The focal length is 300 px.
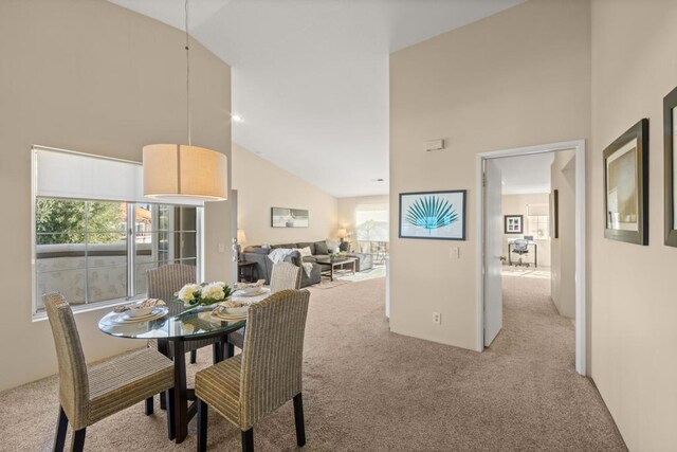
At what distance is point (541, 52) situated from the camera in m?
2.79

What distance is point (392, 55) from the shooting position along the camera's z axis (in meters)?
3.66

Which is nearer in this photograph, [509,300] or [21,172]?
[21,172]

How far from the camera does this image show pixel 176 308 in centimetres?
222

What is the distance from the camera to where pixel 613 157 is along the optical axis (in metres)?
2.01

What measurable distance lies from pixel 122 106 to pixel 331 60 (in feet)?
7.88

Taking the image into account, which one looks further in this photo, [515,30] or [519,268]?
[519,268]

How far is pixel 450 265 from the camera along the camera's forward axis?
3.28 meters

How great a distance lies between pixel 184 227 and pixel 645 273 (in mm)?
4145

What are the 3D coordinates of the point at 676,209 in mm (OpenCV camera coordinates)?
(1376, -69, 1237)

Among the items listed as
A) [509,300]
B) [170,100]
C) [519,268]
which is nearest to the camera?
[170,100]

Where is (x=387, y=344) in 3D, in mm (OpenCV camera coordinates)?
(543, 1307, 3354)

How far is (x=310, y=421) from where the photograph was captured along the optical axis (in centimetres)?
205

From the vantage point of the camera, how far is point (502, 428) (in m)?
1.98

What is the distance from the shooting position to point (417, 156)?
3.49 m

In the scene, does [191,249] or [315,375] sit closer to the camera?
[315,375]

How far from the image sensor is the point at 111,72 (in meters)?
2.98

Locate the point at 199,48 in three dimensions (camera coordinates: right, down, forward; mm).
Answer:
(-1695, -2165, 3703)

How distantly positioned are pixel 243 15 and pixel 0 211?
110 inches

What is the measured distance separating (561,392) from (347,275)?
5.78 meters

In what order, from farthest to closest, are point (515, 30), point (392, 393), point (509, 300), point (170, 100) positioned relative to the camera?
point (509, 300) > point (170, 100) > point (515, 30) > point (392, 393)

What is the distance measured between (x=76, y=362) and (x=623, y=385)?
3.05 meters

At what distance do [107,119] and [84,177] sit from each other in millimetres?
607
